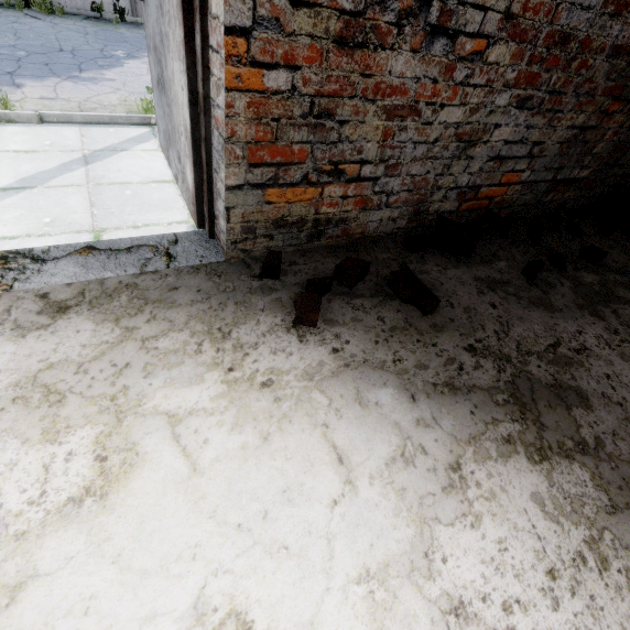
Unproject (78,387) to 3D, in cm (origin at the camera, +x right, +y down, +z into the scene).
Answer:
(-82, 25, 123)

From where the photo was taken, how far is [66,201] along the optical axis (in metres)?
3.99

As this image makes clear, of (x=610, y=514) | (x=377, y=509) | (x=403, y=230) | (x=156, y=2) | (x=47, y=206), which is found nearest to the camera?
(x=377, y=509)

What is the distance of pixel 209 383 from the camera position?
4.35 feet

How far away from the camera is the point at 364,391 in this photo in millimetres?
1418

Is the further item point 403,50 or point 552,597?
point 403,50

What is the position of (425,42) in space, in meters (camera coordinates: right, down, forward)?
(0.48, -1.19, 1.50)

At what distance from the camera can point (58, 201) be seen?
13.0 ft

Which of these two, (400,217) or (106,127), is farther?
(106,127)

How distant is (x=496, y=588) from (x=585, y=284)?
205 centimetres

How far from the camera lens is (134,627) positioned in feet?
2.78

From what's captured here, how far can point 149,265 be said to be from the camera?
172 centimetres

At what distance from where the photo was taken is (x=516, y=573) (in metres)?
1.06

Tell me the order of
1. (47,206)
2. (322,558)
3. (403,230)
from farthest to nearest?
(47,206), (403,230), (322,558)

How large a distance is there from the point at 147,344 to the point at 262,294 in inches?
21.9

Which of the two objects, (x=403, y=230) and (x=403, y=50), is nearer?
(x=403, y=50)

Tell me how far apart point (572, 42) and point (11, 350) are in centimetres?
300

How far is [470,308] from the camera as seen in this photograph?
191 cm

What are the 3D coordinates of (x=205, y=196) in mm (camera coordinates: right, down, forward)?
(-567, -615, 1819)

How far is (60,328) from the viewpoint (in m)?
1.39

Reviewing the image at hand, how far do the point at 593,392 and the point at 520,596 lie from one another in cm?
103

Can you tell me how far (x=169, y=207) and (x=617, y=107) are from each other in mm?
4295

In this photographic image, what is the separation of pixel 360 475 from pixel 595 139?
9.89ft
